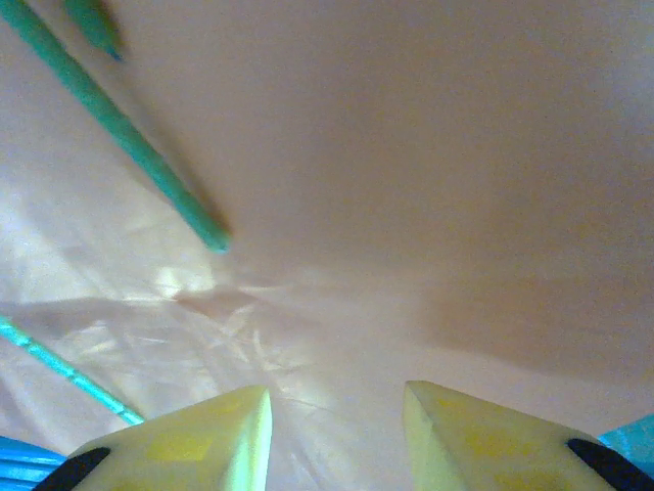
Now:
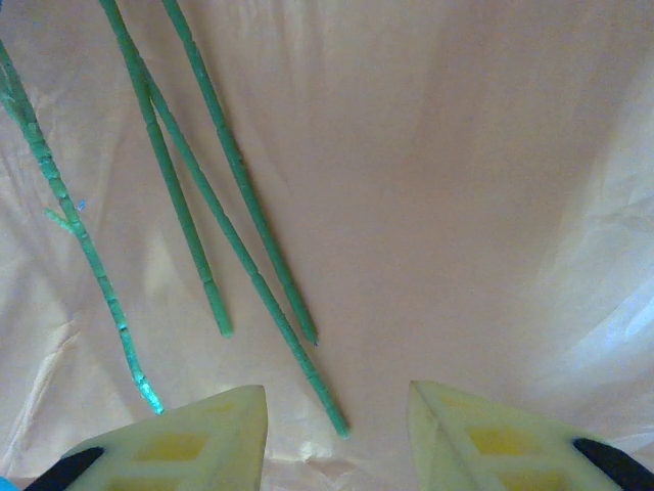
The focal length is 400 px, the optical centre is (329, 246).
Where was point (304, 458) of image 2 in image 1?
[168, 295]
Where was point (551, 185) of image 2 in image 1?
out of view
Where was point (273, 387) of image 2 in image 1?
[74, 174]
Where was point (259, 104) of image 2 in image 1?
out of view
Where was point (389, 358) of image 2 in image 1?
[282, 63]
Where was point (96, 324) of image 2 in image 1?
out of view
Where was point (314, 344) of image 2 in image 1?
[111, 55]
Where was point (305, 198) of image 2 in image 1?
out of view
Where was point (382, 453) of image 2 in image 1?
[296, 273]
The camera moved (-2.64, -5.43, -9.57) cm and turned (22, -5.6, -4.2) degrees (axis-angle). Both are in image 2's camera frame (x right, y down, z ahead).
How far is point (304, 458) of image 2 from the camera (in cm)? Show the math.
Same point in image 1: (168, 295)
Lens distortion: small
With the camera's turn undone = (168, 295) rotated by (-22, 5.6, 4.2) degrees = (186, 450)
Parallax in x = 186 - 304 = -118 px
Pixels from centre = 186 - 329 = -143 px
Depth = (focal length * move right - pixels from centre * move ahead) / parallax = (400 * (-2.64) - (-143) * (-9.57)) / (-118) = (-1056 - 1368.51) / (-118) = -2424.51 / (-118) = 20.5 cm
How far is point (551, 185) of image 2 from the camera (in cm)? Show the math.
Same point in image 1: out of view, so can't triangulate
Depth ≈ 14.1 cm
